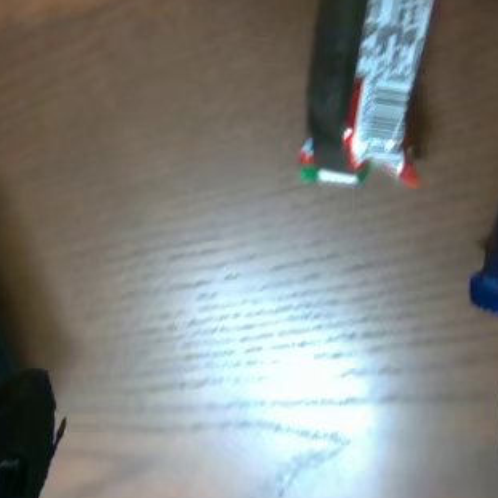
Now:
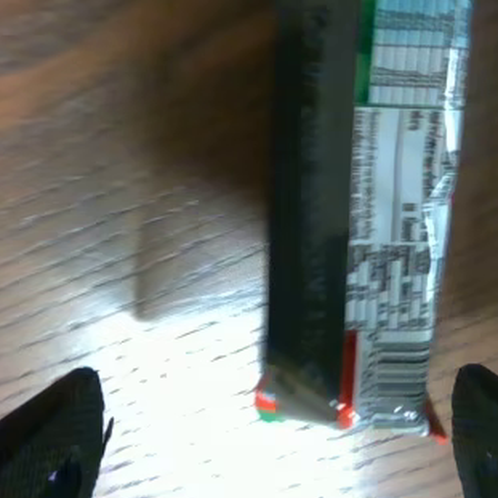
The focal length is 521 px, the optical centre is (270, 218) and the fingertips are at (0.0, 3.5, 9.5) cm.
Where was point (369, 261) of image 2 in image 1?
[376, 33]
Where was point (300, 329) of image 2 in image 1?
[330, 74]
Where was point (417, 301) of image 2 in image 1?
[402, 63]
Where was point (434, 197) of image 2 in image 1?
out of view
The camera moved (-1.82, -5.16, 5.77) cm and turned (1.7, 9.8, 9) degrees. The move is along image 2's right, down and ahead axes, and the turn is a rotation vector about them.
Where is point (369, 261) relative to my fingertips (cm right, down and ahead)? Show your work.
Same point in image 1: (376, 33)
Lens distortion: small
Without the rotation = (376, 33) rotated by (-1.7, -9.8, -9) degrees = (257, 46)
Disparity in y = 46 - 261 = -215 px
Pixels from centre = 46 - 218 = -172 px
Depth = (focal length · move down - pixels from centre · move ahead) / disparity = (521 · (-5.16) - (-172) · 5.77) / (-215) = (-2688.36 - (-992.44)) / (-215) = -1695.92 / (-215) = 7.9 cm
Right of the camera = (x - centre x) · depth / focal length = (369 - 270) · 7.9 / 521 = 1.5 cm
Down from the camera = (y - centre y) · depth / focal length = (261 - 218) · 7.9 / 521 = 0.7 cm
From the fingertips = (right, down, depth) - fingertips = (1.5, 0.7, 7.9) - (0.0, 3.5, 9.5) = (1.5, -2.8, -1.6) cm
Would closing now pinch that exact spot? no
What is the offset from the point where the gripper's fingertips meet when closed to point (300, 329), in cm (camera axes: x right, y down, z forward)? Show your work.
Same point in image 1: (330, 74)
Lens distortion: small
Without the rotation = (330, 74) rotated by (-1.7, -9.8, -9) degrees = (219, 90)
Disparity in y = 90 - 329 = -239 px
Pixels from centre = 90 - 218 = -128 px
Depth = (focal length · move down - pixels from centre · move ahead) / disparity = (521 · (-5.16) - (-128) · 5.77) / (-239) = (-2688.36 - (-738.56)) / (-239) = -1949.8 / (-239) = 8.2 cm
Right of the camera = (x - centre x) · depth / focal length = (300 - 270) · 8.2 / 521 = 0.5 cm
Down from the camera = (y - centre y) · depth / focal length = (329 - 218) · 8.2 / 521 = 1.7 cm
From the fingertips = (right, down, depth) - fingertips = (0.5, 1.7, 8.2) - (0.0, 3.5, 9.5) = (0.5, -1.8, -1.3) cm
Would closing now pinch that exact spot? no
